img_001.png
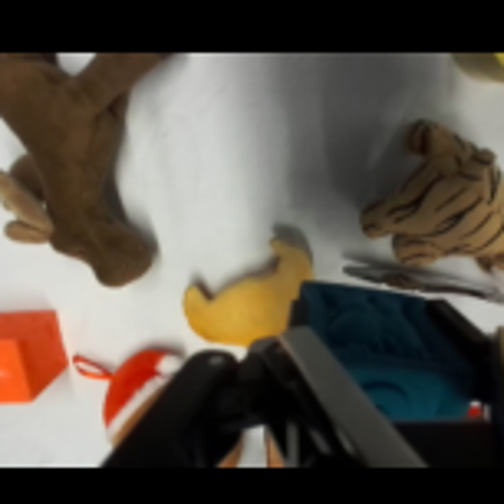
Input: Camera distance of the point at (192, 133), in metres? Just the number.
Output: 0.31
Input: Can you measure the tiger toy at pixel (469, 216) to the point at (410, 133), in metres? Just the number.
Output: 0.08
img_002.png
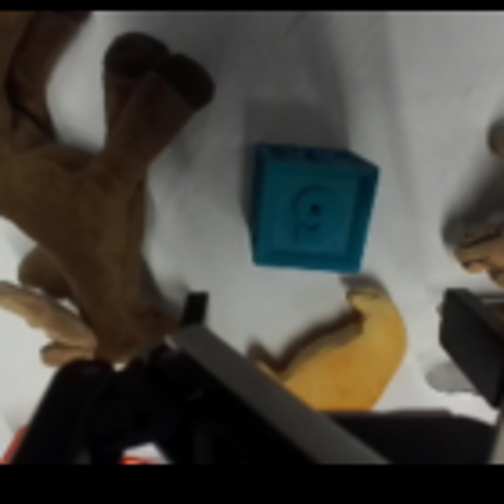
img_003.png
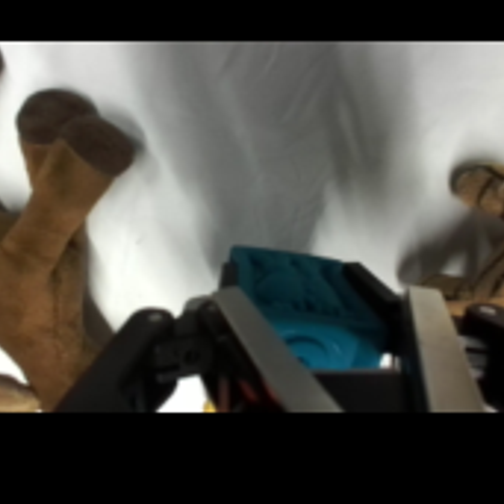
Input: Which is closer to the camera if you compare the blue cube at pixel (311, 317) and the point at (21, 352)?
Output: blue cube at pixel (311, 317)
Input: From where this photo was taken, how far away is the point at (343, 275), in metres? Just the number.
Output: 0.15
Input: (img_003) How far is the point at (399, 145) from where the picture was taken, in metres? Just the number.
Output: 0.19
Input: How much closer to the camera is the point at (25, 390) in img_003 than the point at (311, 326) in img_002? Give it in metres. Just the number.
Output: 0.11
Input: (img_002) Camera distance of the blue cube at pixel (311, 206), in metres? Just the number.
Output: 0.22
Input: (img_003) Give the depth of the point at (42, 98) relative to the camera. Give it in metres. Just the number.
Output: 0.15
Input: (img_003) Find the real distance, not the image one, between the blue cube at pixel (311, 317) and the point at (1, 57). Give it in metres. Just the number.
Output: 0.18
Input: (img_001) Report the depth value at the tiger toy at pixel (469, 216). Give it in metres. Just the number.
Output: 0.23
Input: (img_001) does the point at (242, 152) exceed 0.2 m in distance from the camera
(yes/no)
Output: yes
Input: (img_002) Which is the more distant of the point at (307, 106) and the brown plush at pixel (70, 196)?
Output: point at (307, 106)
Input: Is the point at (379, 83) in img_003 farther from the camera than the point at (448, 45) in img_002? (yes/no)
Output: no
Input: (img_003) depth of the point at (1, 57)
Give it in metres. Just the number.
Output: 0.16
